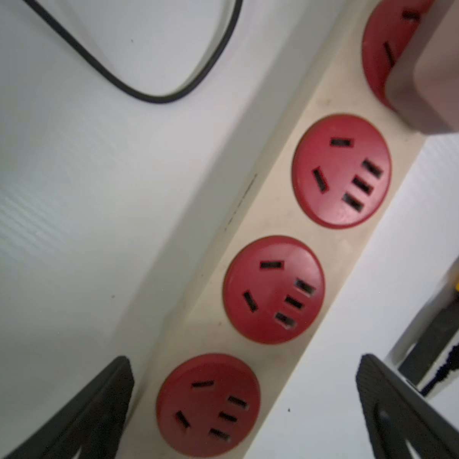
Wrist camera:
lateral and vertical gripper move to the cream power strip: Left: 0.3 inches / up: 0.4 inches
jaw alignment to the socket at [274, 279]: Right: 0.4 inches / up: 1.3 inches
